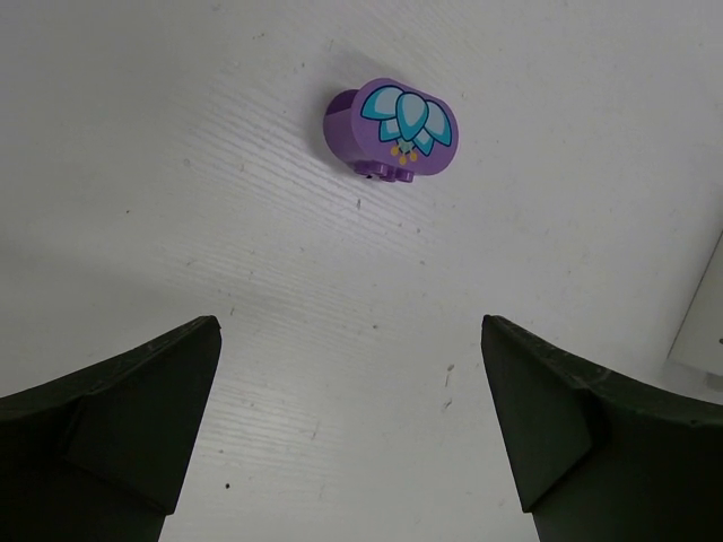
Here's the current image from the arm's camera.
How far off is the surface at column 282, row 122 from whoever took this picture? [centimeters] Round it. 21 cm
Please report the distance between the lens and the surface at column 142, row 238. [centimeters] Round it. 19 cm
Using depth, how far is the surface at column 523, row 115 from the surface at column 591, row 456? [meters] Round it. 0.26 m
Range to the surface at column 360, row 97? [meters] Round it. 0.20 m
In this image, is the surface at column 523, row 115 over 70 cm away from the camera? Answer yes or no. no
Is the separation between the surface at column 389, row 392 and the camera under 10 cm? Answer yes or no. no
